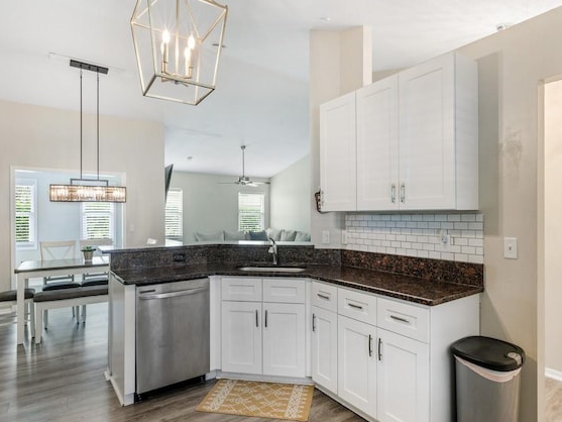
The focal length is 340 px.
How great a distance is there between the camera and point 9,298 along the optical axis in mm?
3835

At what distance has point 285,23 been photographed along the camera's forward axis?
322cm

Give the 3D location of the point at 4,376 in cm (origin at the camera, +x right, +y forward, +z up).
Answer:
(-236, 295, -141)

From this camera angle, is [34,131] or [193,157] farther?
[193,157]

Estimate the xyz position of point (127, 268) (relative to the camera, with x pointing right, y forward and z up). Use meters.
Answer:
(-1.32, 2.99, -0.50)

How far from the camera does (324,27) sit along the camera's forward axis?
3207 mm

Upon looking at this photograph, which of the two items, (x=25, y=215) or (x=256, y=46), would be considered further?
(x=25, y=215)

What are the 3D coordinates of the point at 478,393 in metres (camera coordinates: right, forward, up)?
(1.04, 1.76, -0.95)

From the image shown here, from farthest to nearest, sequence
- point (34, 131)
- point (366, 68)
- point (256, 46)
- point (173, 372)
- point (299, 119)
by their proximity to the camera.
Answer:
point (299, 119) → point (34, 131) → point (256, 46) → point (366, 68) → point (173, 372)

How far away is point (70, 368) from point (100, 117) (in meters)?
3.80

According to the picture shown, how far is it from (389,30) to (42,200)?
704 centimetres

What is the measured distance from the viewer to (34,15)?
3.19 meters

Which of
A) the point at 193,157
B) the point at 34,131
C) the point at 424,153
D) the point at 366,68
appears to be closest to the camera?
the point at 424,153

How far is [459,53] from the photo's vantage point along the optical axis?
223cm

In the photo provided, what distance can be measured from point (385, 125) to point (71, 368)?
3.36 metres

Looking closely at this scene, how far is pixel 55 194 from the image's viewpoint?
4101 mm

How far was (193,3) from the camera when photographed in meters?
3.01

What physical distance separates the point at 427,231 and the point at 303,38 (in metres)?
2.29

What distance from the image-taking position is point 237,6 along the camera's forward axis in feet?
9.75

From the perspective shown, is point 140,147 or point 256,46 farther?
point 140,147

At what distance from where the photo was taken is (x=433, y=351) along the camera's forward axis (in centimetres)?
185

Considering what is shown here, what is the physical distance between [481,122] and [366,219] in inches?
45.5

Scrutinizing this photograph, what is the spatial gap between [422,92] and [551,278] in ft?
6.55
